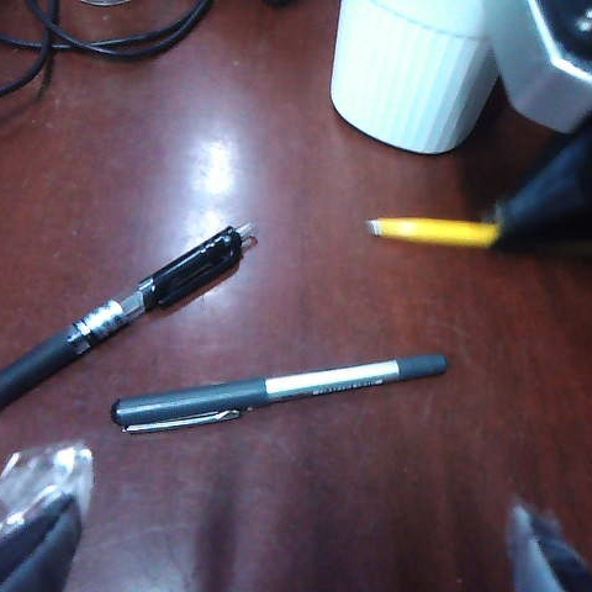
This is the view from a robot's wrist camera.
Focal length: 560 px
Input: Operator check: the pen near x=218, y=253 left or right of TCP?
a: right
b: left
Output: b: left
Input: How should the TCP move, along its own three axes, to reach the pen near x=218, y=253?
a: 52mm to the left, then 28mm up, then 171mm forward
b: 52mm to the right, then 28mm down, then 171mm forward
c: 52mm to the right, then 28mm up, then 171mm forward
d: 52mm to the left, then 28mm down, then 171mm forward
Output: d: 52mm to the left, then 28mm down, then 171mm forward
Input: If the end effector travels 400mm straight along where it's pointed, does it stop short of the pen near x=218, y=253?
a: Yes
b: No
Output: b: No
